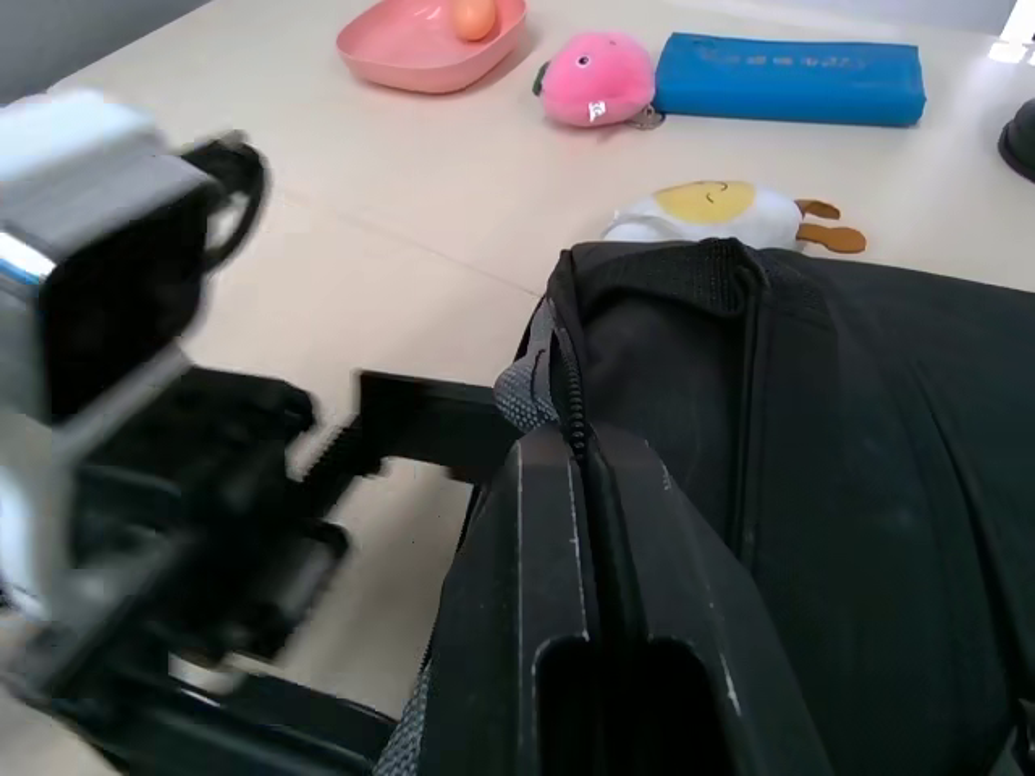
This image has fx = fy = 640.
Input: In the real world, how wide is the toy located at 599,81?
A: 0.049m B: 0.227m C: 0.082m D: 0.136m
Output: C
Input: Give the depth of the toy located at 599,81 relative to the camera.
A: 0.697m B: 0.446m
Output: B
